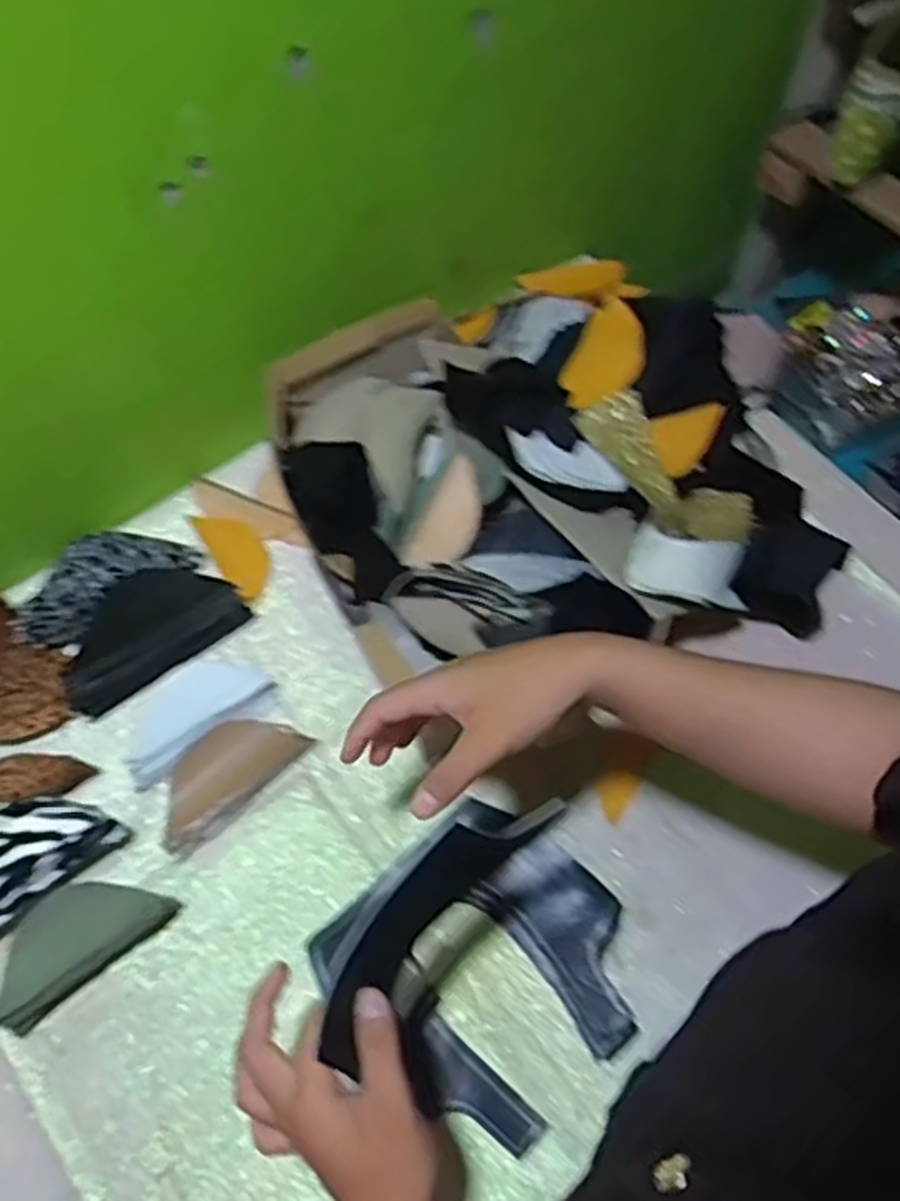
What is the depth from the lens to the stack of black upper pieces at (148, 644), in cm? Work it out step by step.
Edges: (66, 692), (233, 586)
True span parallel to the image plane ≈ 15.6 cm
Span in pixels = √((233 − 66)² + (692 − 586)²) = 198 px
Focal length ≈ 920 px
Depth = focal length × true span ÷ span in pixels = 920 × 15.6 ÷ 198 = 72.5 cm
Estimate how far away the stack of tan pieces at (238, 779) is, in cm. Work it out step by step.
Edges: (163, 846), (294, 729)
True span parallel to the image plane ≈ 13.0 cm
Span in pixels = √((294 − 163)² + (846 − 729)²) = 176 px
Depth = focal length × true span ÷ span in pixels = 920 × 13.0 ÷ 176 = 68.0 cm
